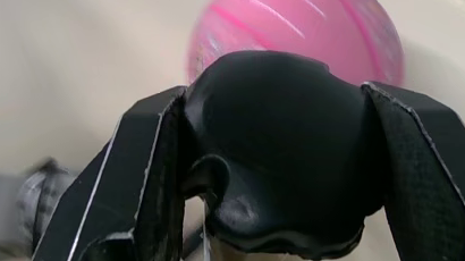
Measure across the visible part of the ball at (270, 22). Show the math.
Real span ≈ 16.0 cm
Endpoints: (197, 22), (393, 24)
Span in the image = sqrt((393 - 197)^2 + (24 - 22)^2) = 196 px
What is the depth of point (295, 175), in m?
0.075
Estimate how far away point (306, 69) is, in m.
0.094
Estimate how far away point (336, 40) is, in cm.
31.5
